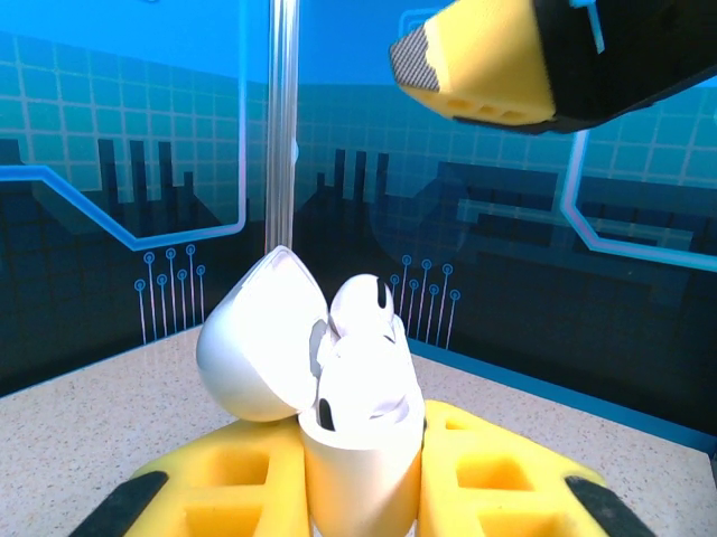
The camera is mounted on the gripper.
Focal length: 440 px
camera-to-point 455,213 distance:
0.674 m.
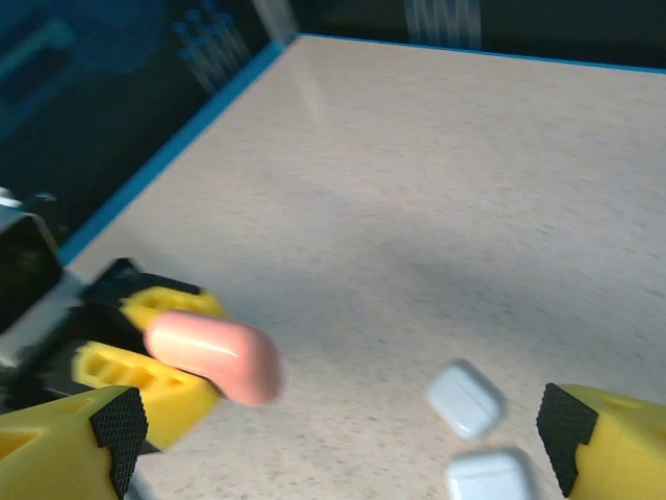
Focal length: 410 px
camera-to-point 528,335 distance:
0.365 m.
